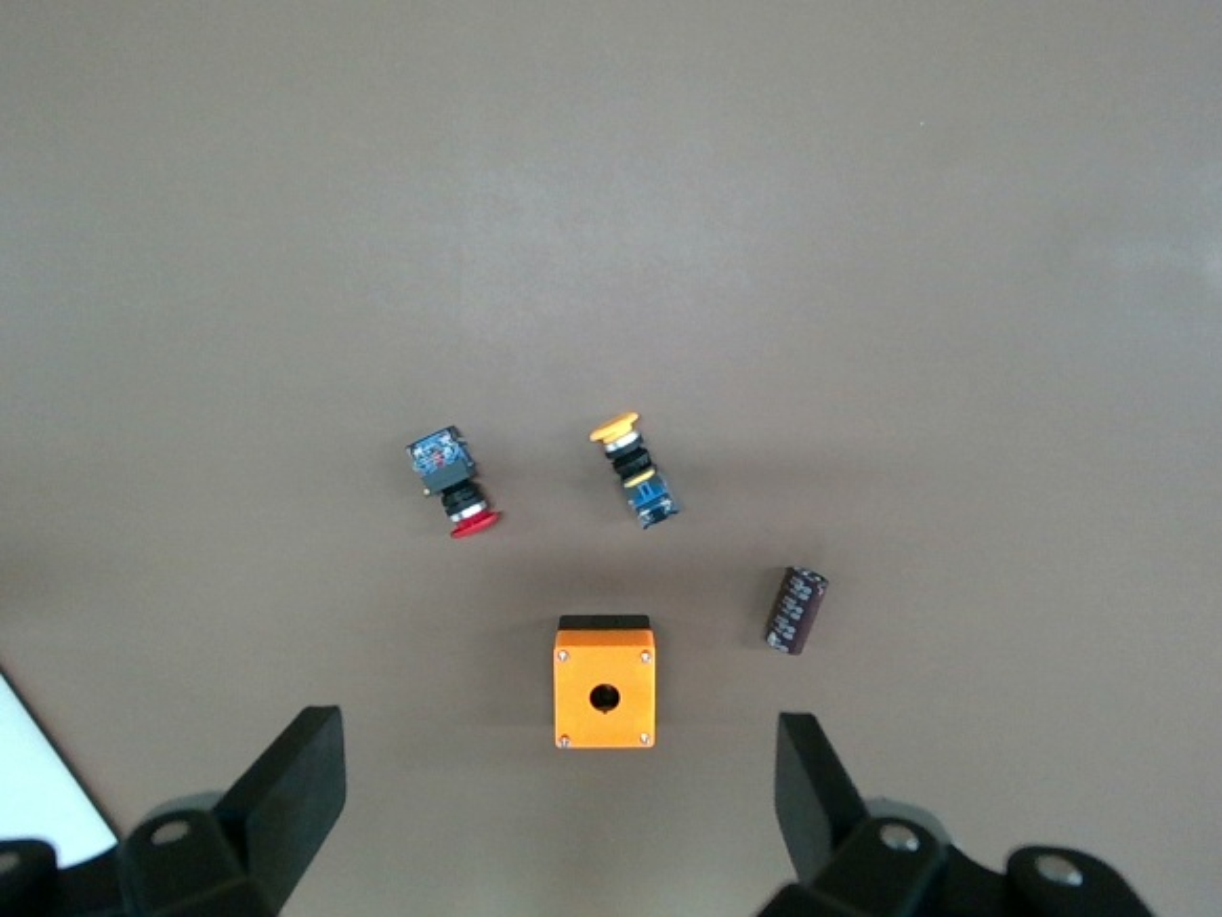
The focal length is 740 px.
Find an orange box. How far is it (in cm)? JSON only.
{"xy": [604, 658], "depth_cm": 52.6}
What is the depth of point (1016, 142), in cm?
52.8
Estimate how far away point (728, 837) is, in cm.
61.6
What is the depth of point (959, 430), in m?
0.563
